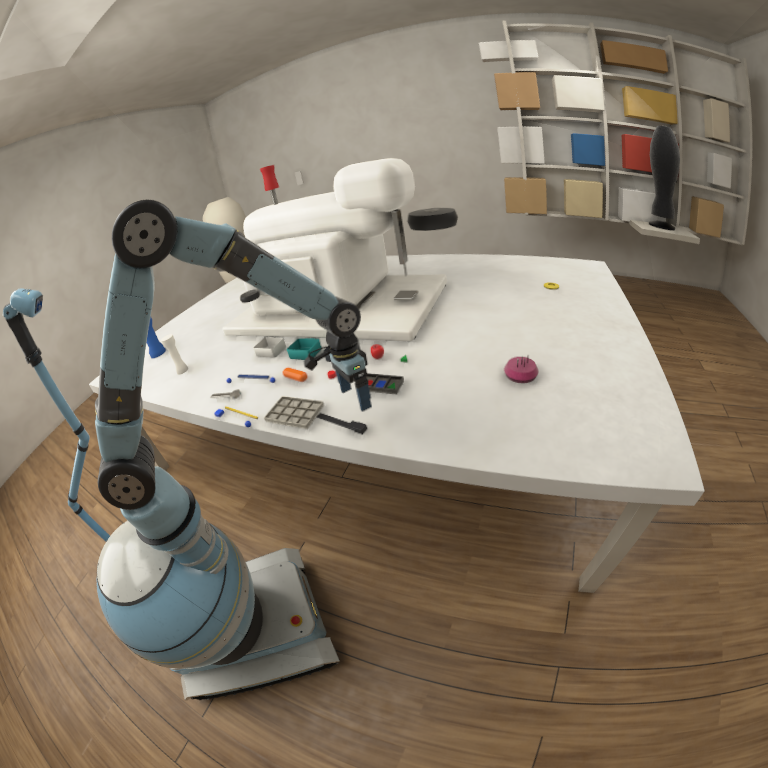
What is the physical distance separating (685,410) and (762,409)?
796mm

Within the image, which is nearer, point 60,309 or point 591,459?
point 591,459

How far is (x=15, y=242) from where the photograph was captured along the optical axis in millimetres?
2011

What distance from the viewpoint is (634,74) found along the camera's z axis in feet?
5.45

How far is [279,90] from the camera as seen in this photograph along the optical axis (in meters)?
3.48

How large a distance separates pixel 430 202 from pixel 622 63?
9.165 ft

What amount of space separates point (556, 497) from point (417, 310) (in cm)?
108.8

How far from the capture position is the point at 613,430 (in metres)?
0.78

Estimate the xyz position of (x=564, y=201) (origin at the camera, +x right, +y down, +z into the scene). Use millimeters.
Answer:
(1666, -1684, 2662)

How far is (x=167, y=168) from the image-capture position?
364.9cm

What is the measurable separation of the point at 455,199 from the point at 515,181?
4.232 ft

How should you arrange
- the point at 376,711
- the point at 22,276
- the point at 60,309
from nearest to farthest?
the point at 376,711 < the point at 22,276 < the point at 60,309

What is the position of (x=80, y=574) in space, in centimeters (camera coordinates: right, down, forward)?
(-184.5, 115.8, 135.3)

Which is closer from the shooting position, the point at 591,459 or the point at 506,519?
the point at 591,459

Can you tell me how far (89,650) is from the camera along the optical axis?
97.3 centimetres

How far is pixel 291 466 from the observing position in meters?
1.95

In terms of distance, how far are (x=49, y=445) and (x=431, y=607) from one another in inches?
156.76

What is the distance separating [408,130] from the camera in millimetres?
3438

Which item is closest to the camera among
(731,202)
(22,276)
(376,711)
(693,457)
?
(693,457)

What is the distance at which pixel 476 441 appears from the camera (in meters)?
0.85

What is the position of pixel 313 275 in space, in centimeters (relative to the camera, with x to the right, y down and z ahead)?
(-28.5, -43.8, 136.0)

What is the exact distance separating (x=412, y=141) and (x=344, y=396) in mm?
3829
